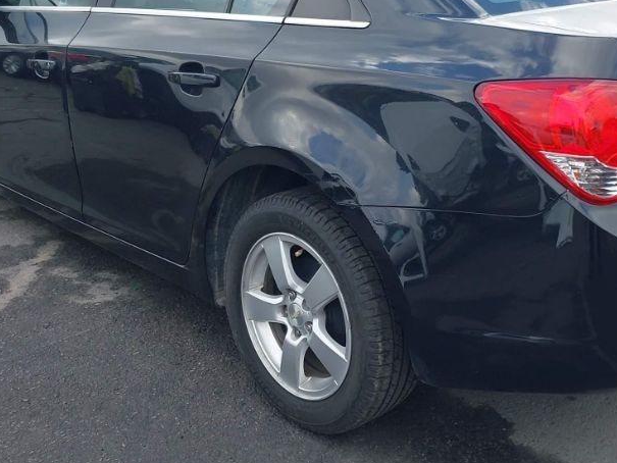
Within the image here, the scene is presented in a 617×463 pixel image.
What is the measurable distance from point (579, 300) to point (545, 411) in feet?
2.88

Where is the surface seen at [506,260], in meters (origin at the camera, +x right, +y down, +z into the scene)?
(0.45, 0.07, 2.00)

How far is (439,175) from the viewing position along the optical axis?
6.75 feet

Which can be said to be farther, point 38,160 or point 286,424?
point 38,160

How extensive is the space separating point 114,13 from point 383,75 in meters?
1.30

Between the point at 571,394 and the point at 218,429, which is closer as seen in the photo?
the point at 571,394

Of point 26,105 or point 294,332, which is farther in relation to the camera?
point 26,105

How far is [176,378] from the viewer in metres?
2.98

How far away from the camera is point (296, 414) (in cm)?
264

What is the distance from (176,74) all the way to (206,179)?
0.34 metres

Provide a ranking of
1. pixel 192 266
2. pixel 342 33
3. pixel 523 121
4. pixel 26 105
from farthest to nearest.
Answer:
pixel 26 105, pixel 192 266, pixel 342 33, pixel 523 121

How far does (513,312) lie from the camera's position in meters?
2.04

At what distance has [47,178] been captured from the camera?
11.7 ft

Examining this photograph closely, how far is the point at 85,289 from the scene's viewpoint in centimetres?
367

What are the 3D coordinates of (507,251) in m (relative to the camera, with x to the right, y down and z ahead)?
(0.45, 0.05, 1.99)

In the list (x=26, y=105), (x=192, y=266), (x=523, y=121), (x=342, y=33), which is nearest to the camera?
(x=523, y=121)

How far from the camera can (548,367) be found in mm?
2065

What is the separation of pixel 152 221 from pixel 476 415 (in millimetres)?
1235

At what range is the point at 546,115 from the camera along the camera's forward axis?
1911mm

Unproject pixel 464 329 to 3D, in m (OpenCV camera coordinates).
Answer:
(0.38, 0.24, 2.13)

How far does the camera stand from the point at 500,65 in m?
2.00

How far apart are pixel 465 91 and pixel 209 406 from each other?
1.35 metres

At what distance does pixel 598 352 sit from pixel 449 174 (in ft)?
1.73
